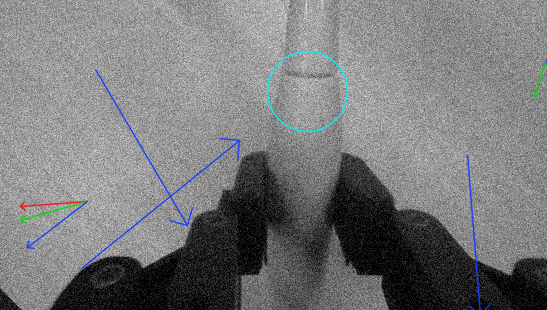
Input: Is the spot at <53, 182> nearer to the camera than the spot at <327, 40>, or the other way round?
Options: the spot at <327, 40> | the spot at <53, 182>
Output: the spot at <327, 40>
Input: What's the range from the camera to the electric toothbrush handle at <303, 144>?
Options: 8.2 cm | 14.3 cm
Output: 8.2 cm
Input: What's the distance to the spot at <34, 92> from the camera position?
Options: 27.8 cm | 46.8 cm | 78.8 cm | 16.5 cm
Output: 16.5 cm
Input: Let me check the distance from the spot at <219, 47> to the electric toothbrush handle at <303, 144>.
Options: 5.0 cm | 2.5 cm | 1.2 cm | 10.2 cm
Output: 10.2 cm
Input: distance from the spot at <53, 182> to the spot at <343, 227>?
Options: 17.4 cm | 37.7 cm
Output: 17.4 cm
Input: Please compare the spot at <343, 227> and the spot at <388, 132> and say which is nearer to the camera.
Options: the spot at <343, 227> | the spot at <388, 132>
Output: the spot at <343, 227>
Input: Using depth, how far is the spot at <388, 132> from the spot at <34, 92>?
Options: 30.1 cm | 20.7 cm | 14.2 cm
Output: 20.7 cm
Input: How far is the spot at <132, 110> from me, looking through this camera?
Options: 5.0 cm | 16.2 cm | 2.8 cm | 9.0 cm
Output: 16.2 cm
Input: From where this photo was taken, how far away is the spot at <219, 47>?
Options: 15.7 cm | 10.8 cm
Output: 15.7 cm
